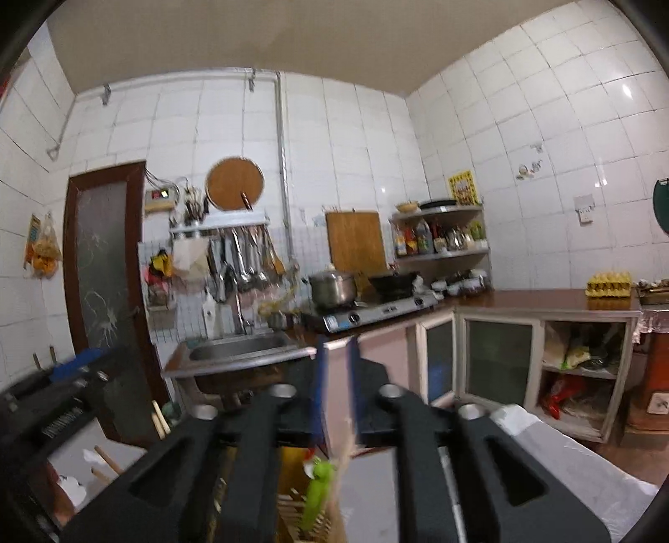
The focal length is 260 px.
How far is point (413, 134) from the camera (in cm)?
215.0
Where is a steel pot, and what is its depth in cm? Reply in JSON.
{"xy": [333, 289], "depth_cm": 126.4}
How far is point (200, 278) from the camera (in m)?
1.331
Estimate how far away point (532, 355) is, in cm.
93.6
